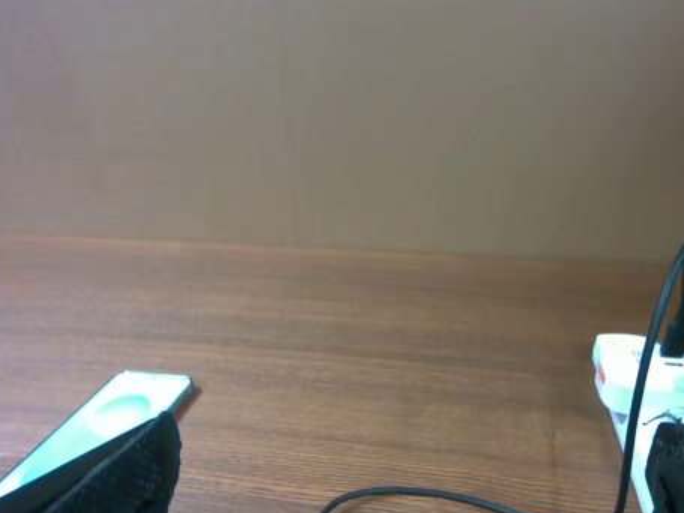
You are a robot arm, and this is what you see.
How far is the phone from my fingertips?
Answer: That's about 0.359 m.
